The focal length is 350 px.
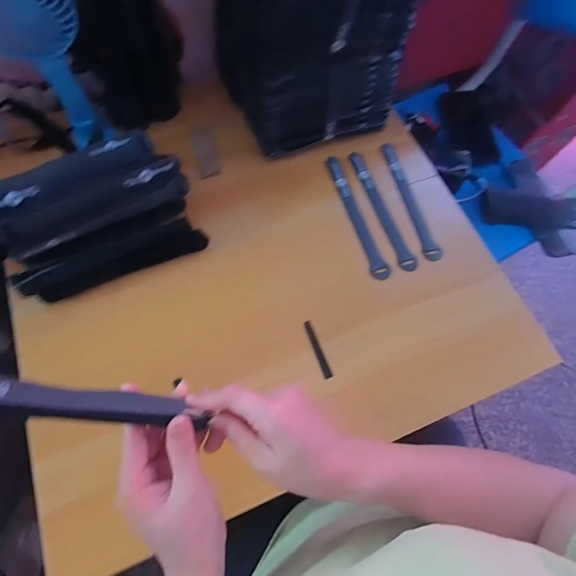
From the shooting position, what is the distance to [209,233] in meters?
0.495

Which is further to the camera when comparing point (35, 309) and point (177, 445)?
point (35, 309)

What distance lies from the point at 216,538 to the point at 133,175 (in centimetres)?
37.4

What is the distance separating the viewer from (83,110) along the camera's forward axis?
1.555 ft

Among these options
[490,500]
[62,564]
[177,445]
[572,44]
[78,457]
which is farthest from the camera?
[572,44]

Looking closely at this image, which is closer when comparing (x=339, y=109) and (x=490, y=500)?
(x=490, y=500)

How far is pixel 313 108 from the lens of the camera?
0.484 meters

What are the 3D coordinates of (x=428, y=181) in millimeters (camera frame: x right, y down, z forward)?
(209, -158, 514)

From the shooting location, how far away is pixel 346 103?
50.6 centimetres

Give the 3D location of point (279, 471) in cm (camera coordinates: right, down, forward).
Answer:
(-0.6, 13.3, 25.2)

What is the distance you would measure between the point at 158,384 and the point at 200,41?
54.2 centimetres

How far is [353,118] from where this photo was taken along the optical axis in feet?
1.741

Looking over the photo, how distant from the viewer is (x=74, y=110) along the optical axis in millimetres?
471

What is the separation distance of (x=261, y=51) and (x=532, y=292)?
1092 mm

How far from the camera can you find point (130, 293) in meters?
0.446

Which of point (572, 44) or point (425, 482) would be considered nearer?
point (425, 482)

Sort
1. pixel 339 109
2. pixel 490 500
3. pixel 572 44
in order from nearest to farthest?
pixel 490 500 < pixel 339 109 < pixel 572 44

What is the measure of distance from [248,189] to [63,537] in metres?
0.455

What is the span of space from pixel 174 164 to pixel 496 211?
1.876 ft

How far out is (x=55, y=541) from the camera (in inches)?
13.42

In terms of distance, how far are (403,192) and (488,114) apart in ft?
1.848

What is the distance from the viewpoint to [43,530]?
337mm

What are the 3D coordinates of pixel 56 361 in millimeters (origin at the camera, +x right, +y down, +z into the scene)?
(-264, 84, 397)
